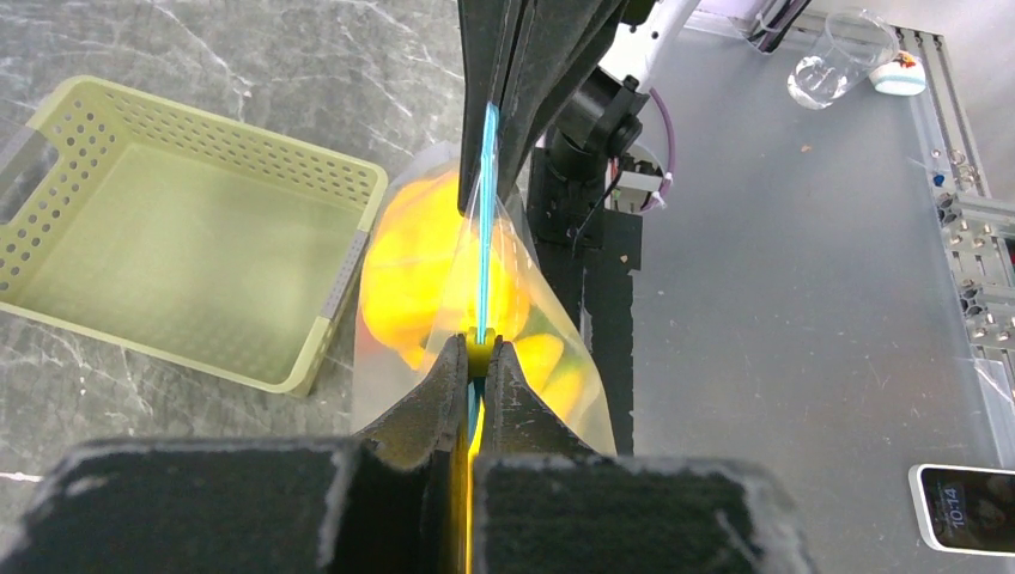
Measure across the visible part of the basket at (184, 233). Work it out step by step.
Actual span: about 21.7 cm
Edge pixels: (137, 349), (210, 113)
Span in the image = sqrt((210 - 137)^2 + (349 - 113)^2) = 247 px
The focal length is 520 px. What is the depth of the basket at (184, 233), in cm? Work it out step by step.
Distance from the camera = focal length * actual span / span in the image = 520 * 21.7 / 247 = 45.7 cm
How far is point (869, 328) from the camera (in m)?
0.554
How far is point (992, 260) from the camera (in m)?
0.608
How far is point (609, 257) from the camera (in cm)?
53.9
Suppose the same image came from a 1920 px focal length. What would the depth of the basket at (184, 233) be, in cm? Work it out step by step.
Distance from the camera = focal length * actual span / span in the image = 1920 * 21.7 / 247 = 168.7 cm
